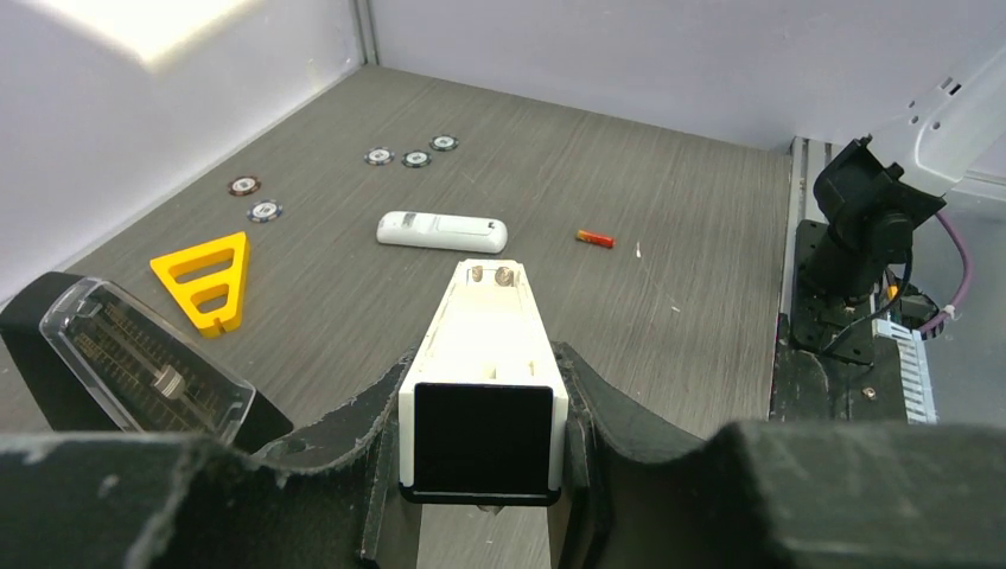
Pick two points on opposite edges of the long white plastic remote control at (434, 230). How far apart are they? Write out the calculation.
True size: about 14.4 cm
Edge pixels: (378, 225), (507, 237)
Size in the image = sqrt((507 - 378)^2 + (237 - 225)^2) = 130 px
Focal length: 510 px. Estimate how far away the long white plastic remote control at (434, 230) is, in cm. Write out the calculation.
Distance from the camera = focal length * true size / size in the image = 510 * 14.4 / 130 = 56.5 cm
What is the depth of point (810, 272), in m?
0.52
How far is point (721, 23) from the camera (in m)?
0.68
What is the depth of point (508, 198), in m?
0.64
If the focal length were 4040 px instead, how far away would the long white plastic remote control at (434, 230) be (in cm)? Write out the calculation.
Distance from the camera = focal length * true size / size in the image = 4040 * 14.4 / 130 = 447.5 cm
